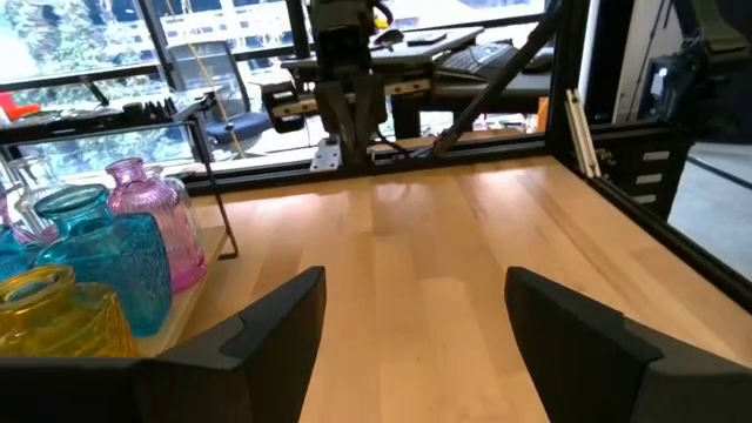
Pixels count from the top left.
Please report the distance between the lens and the yellow vase at x=61, y=315. In cm, please.
Answer:
Looks like 23.6 centimetres.
how far ahead of the gripper tips is the blue vase at x=111, y=246 along its axis
In cm, please.
Answer:
15.4 centimetres.
In the image seen by the wrist camera, must the arm shift upward or downward to aim at the yellow vase at x=61, y=315?
Answer:
Go down to aim at the yellow vase at x=61, y=315.
How far is the pink vase at x=142, y=194 from the end effector fingertips, in cm?
Answer:
Approximately 32.4 centimetres.
The yellow vase at x=61, y=315: left or right of the hand?
Answer:
left
How far sideways must you move the gripper to be aligned with the blue vase at x=111, y=246, in cm?
Answer:
I'd say 20.7 centimetres left.
